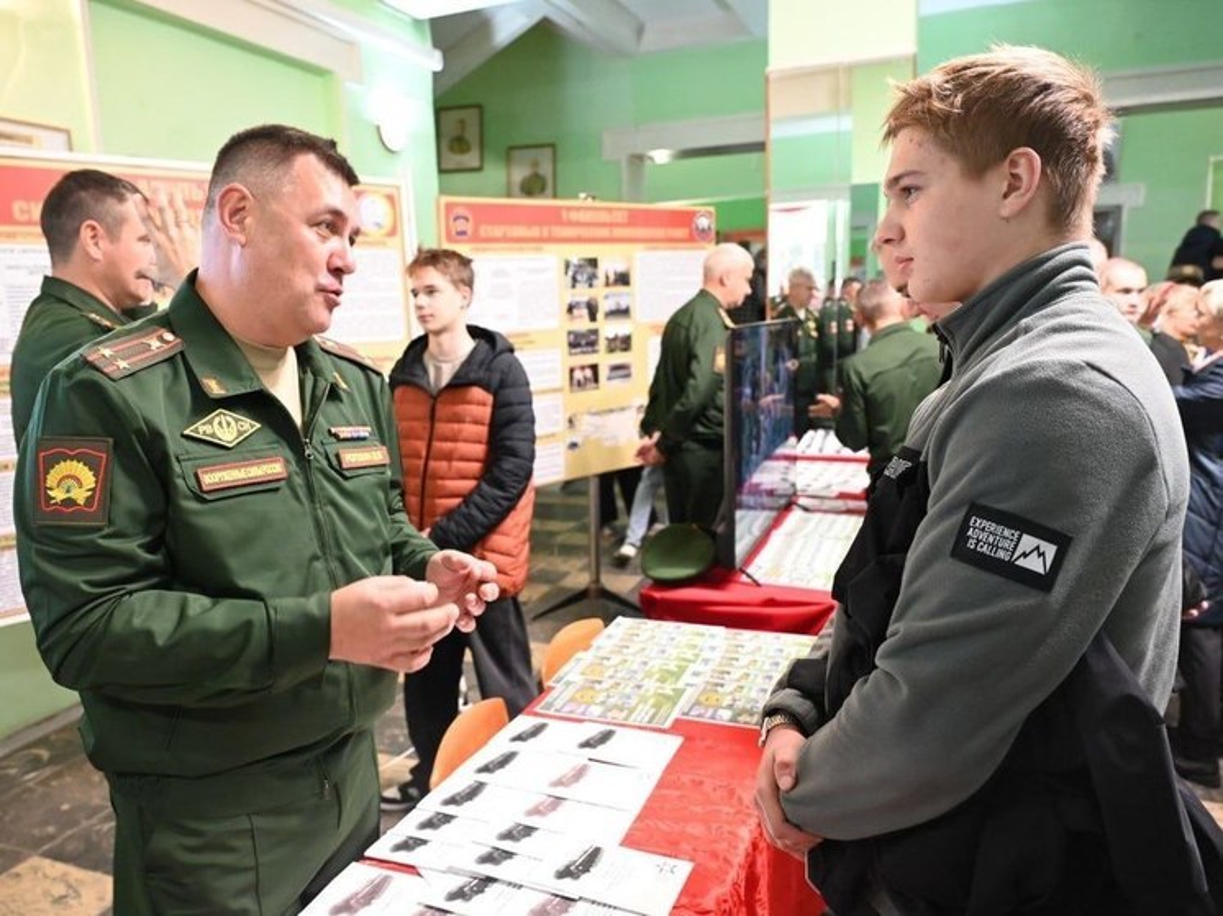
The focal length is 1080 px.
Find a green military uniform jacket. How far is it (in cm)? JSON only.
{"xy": [207, 551], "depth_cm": 135.1}
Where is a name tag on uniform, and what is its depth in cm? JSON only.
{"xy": [241, 474], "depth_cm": 138.3}
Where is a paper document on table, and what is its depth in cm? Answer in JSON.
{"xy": [563, 775], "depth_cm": 156.3}
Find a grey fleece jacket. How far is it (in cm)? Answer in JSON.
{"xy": [992, 628], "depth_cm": 101.7}
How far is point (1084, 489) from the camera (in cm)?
98.6
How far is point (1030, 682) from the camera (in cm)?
101.7
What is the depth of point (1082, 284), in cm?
109.0
